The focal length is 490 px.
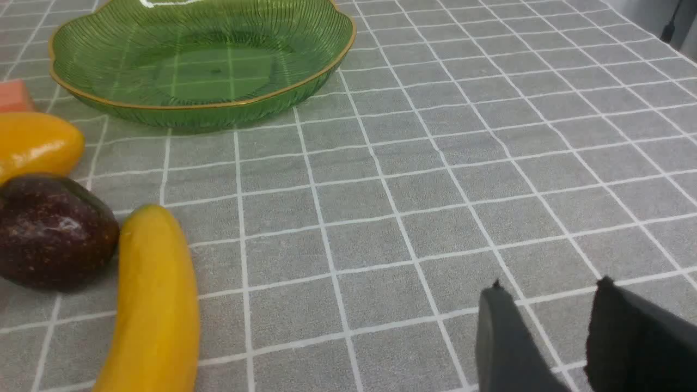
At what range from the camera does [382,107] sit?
410mm

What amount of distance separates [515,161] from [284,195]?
168 mm

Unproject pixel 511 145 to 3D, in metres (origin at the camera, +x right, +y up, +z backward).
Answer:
(0.114, 0.045, -0.372)

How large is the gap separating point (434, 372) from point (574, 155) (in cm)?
21.2

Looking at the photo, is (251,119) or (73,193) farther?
(251,119)

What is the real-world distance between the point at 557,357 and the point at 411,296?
0.077 metres

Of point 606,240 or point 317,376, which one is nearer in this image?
point 317,376

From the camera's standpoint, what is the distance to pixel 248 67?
0.451 m

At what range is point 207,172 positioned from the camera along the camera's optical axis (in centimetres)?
34.5

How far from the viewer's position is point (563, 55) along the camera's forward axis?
1.577 ft

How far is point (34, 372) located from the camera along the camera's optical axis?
0.233 metres

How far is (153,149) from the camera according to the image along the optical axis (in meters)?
0.363

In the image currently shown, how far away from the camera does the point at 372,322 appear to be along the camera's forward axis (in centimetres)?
25.5

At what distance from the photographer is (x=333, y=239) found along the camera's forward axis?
299mm

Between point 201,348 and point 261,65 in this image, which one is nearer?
point 201,348

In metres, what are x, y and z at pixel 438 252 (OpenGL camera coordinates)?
(0.047, -0.028, -0.292)

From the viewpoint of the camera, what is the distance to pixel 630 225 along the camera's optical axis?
1.021 ft

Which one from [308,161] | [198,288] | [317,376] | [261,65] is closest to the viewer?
[317,376]

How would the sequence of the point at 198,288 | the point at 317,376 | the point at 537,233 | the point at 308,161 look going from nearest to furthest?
1. the point at 317,376
2. the point at 198,288
3. the point at 537,233
4. the point at 308,161

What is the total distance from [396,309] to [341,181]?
0.362 ft

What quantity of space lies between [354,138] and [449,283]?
0.150m

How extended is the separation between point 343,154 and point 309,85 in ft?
0.227

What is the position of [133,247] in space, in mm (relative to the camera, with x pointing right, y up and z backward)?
(-113, -22, -249)
